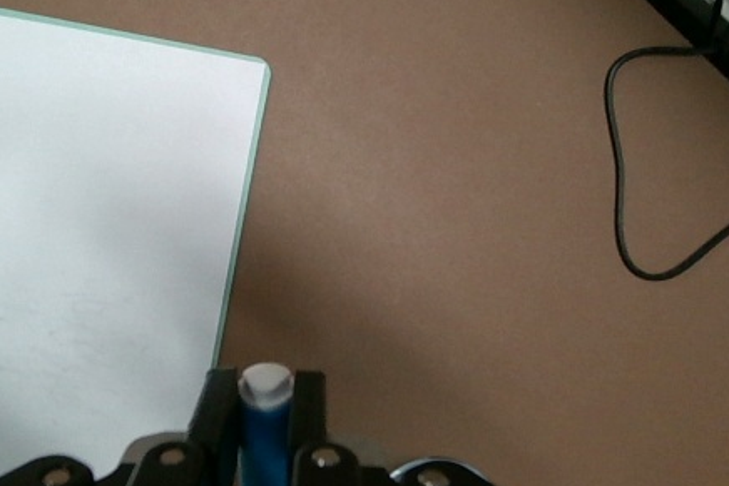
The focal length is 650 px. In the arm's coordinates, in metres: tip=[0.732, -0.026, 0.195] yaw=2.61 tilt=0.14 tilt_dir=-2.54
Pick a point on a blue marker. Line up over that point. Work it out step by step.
Blue marker: pixel (266, 450)
Going straight down, the gripper lands at: (269, 413)
Offset right in the image ≈ -0.001 m
Offset up in the image ≈ -0.003 m
Image right, in the arm's axes = (cos(yaw), sin(yaw)) = (cos(2.61), sin(2.61)) = (-0.862, 0.507)
Image up, in the arm's axes = (-sin(yaw), cos(yaw)) = (-0.507, -0.862)
Move = offset right · image right + offset up · image up = -0.001 · (-0.862, 0.507) + (-0.003) · (-0.507, -0.862) = (0.002, 0.002) m
New position = tip + move = (0.732, -0.026) + (0.002, 0.002) = (0.734, -0.024) m
Distance to move = √(0.002² + 0.002²) = 0.003 m
Already lined up (within 0.02 m)? 0.003 < 0.02, so yes
